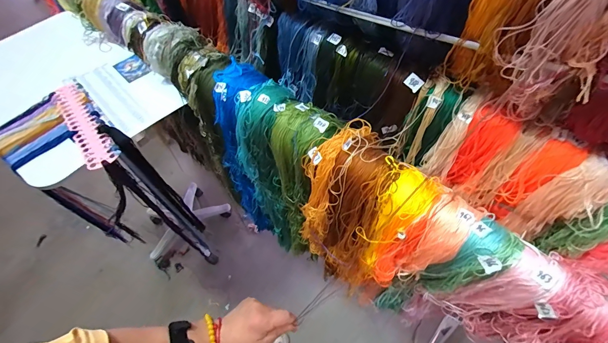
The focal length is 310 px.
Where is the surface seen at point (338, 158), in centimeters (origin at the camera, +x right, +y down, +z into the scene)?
(5.1, -2.0, 46.0)

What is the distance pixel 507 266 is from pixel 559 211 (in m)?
0.168

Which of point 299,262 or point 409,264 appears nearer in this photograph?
point 409,264

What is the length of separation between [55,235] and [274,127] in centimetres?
162.0

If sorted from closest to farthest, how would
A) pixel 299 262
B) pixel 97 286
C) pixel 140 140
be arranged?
1. pixel 299 262
2. pixel 97 286
3. pixel 140 140

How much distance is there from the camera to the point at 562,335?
35.9 centimetres

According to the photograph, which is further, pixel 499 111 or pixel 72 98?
pixel 72 98

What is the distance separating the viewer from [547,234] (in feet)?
1.654

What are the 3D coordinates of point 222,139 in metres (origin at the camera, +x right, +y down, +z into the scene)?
(-0.180, -0.070, 0.679)

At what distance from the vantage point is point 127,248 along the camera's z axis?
1.514m

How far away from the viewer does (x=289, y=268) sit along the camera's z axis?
128.8 cm

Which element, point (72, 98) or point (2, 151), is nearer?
point (2, 151)

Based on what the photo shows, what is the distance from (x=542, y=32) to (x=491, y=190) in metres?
0.265

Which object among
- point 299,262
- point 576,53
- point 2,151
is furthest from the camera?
point 299,262

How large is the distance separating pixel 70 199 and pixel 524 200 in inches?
36.74

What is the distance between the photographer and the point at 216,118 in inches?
23.78

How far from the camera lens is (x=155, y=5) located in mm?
868

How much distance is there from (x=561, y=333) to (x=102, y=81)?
951mm

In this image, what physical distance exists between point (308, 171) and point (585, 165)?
1.231 feet

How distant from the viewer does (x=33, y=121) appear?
0.642 m

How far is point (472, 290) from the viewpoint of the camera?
440 mm

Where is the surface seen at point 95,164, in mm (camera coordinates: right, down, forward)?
(-398, -13, 582)

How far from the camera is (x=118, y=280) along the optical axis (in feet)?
4.957
